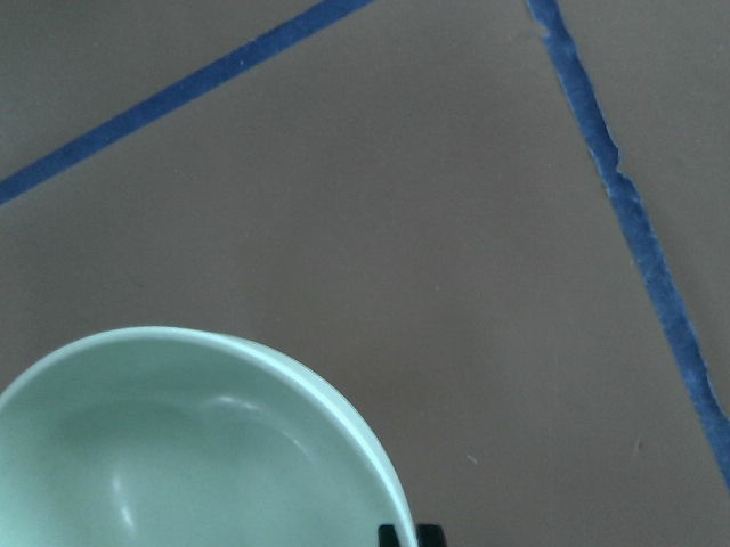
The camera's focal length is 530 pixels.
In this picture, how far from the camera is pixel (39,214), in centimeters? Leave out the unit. 24.5
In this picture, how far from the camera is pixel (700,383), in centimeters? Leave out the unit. 19.8
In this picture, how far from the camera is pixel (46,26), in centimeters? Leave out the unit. 23.4
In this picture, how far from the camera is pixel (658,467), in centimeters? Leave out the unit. 20.4
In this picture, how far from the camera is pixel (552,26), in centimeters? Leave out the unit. 19.5
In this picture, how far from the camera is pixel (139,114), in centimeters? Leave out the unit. 23.0
